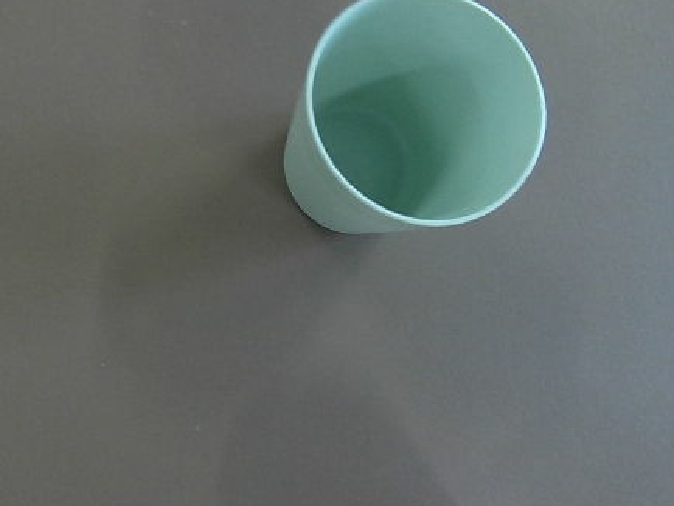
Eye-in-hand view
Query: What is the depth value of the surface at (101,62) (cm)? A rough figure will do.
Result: It's roughly 28 cm from the lens.
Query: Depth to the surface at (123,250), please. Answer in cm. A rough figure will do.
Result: 27 cm, roughly.
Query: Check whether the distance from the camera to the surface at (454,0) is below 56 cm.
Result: yes
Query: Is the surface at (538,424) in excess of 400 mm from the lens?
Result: no
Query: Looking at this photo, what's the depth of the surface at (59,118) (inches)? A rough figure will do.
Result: Approximately 11 in.
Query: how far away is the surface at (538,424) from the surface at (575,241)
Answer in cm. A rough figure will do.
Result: Approximately 8 cm.
